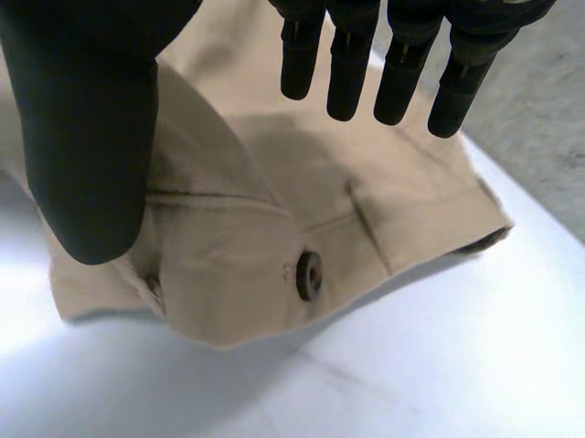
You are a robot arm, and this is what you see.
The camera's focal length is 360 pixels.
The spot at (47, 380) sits 127 mm from the camera.
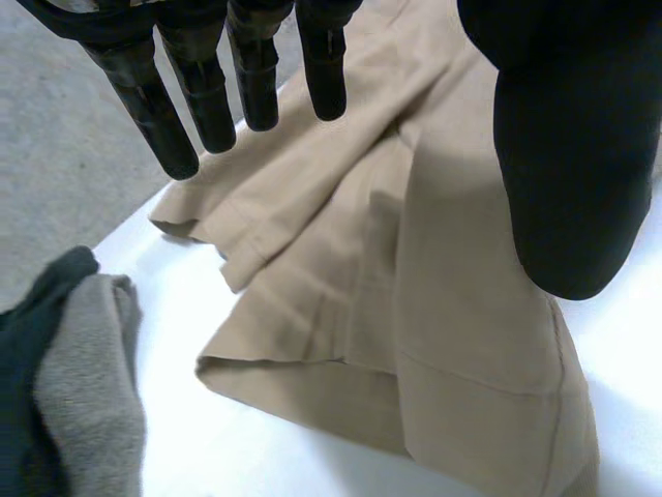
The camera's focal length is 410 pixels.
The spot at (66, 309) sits 291 mm from the camera.
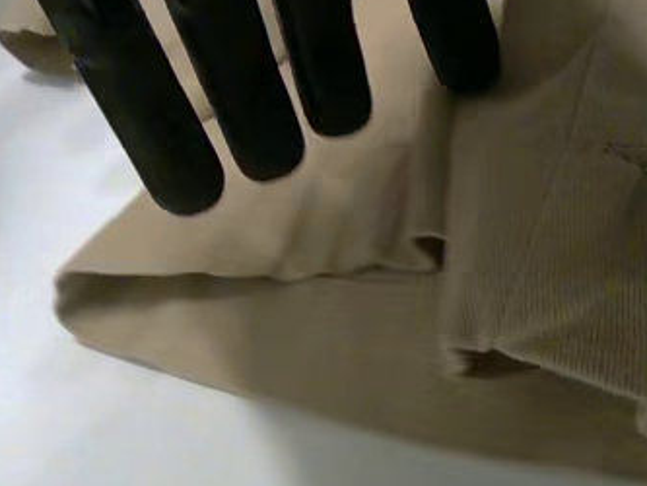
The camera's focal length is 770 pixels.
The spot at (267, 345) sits 180 mm from the camera.
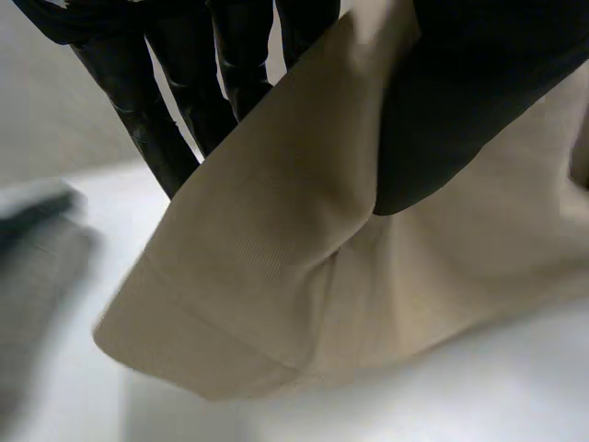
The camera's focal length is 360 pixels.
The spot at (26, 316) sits 238 mm from the camera.
